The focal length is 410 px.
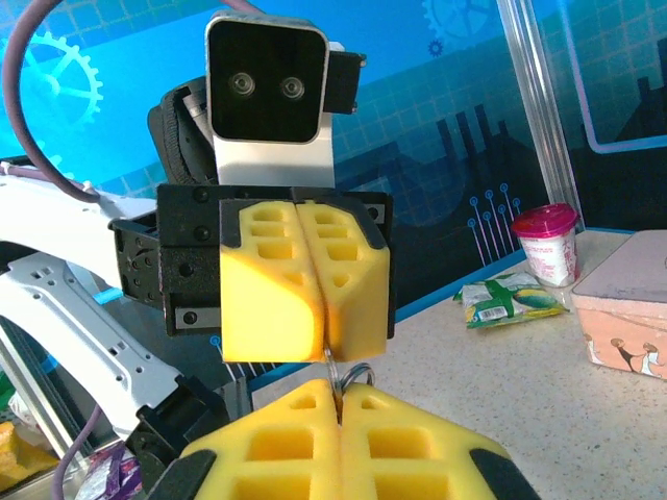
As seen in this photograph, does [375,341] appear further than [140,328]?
No

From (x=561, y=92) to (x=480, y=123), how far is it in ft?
0.514

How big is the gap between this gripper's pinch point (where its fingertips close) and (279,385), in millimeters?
605

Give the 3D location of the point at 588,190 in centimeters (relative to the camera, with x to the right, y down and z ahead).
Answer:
(50.3, -12.7, 80.3)

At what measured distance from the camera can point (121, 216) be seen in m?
0.303

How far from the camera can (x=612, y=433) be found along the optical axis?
35.4 centimetres

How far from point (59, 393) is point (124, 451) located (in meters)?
0.190

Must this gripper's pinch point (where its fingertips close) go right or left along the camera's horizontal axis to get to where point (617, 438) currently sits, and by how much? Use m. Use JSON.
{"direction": "right", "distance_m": 0.243}

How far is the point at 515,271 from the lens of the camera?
733mm

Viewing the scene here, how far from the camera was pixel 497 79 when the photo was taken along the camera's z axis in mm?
787

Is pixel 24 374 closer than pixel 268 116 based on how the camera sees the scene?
No

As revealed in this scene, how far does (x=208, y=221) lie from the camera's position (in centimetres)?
16.0

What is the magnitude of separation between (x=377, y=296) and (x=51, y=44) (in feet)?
2.369

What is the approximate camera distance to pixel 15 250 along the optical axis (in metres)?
0.382

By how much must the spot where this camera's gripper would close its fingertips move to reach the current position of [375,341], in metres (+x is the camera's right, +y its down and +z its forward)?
(0.010, -0.010, 0.022)

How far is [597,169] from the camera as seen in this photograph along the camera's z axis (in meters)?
0.763

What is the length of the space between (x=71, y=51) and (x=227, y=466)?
2.434 ft

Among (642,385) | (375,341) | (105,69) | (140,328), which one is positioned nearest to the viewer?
(375,341)

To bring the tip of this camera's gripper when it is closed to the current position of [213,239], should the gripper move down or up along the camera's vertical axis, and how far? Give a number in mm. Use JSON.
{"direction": "up", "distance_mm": 41}

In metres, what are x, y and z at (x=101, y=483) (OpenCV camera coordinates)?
(-0.295, 0.290, 0.510)

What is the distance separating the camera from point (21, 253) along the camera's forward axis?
0.386m

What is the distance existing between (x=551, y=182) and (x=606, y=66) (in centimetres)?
23.2

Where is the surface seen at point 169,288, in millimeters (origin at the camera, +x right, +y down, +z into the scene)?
(-67, 14, 164)

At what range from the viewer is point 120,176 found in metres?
0.641

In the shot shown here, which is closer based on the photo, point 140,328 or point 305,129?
point 305,129

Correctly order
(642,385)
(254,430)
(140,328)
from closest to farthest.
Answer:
1. (254,430)
2. (642,385)
3. (140,328)
